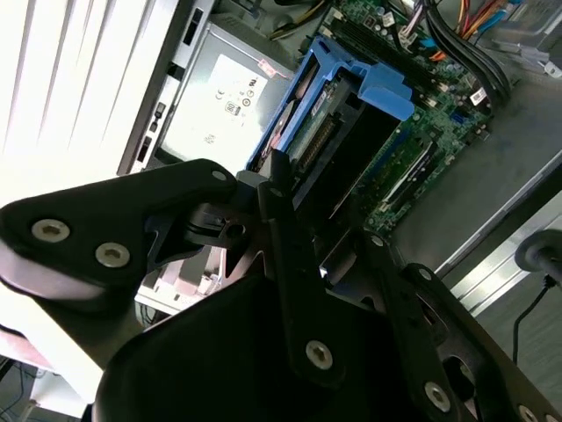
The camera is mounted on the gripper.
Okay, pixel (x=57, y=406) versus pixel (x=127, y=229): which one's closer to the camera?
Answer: pixel (x=127, y=229)
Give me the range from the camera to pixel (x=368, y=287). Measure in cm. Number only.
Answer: 10
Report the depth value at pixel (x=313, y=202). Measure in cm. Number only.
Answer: 13
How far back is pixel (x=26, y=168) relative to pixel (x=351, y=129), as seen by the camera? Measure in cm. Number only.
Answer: 39
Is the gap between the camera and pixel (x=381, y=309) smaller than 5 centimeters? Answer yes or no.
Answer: no
